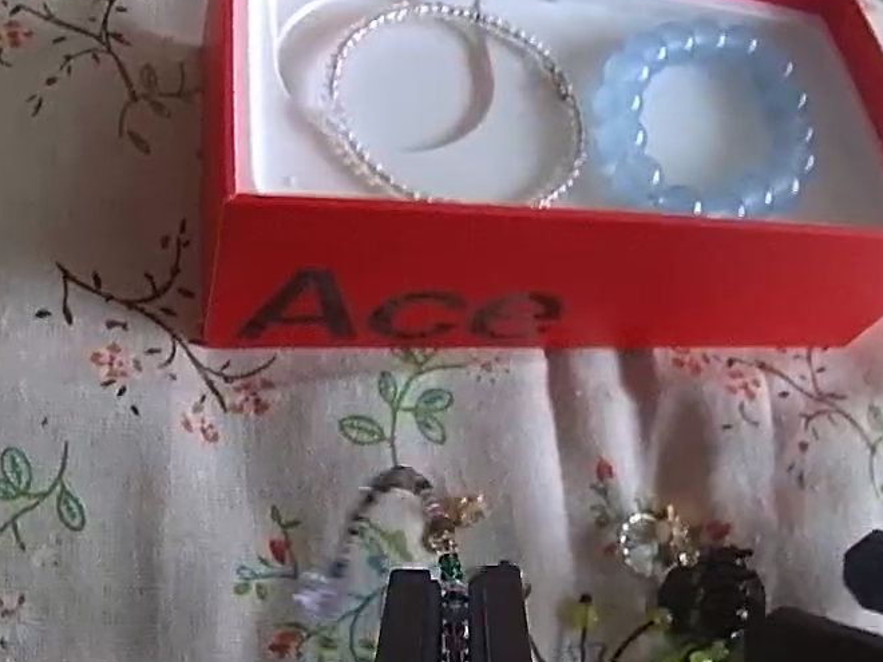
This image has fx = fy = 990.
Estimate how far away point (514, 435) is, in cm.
22.8
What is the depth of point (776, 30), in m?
0.264
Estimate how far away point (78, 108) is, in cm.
22.6
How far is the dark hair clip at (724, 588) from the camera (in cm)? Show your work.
Real size ≈ 2.3 cm
Edges: (667, 619), (756, 572)
Size in pixels = sqrt((756 - 667)^2 + (619 - 572)^2) = 101 px
Distance from the camera = focal length * real size / size in pixels = 990 * 2.3 / 101 = 22.5 cm
